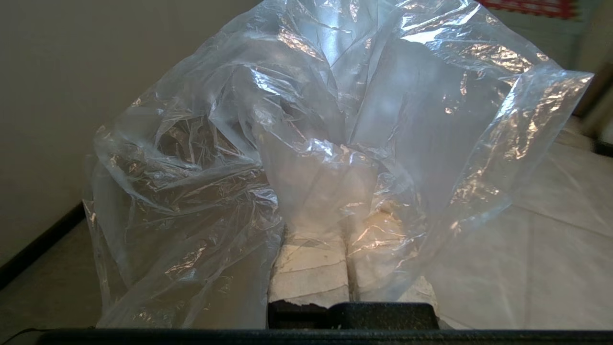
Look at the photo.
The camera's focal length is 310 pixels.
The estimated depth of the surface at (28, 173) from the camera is 74.3 centimetres.
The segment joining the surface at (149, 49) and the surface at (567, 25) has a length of 213.4 centimetres.
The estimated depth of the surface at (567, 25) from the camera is 172.1 centimetres.
